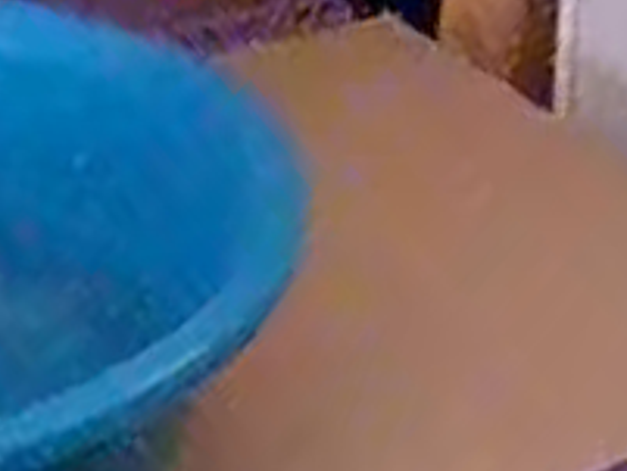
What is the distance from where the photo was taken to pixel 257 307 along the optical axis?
3.344ft

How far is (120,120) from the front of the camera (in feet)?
2.928

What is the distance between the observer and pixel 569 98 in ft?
3.443

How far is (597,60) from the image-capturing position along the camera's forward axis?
104.7 cm

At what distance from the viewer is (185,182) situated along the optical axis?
0.937m

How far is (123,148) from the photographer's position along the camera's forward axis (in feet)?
2.962

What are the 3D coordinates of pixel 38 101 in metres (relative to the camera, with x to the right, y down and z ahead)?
(-0.126, -0.062, 0.860)

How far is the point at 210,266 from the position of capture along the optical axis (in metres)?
0.979

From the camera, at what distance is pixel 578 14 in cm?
102.4

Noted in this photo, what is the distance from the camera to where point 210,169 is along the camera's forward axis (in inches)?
37.13
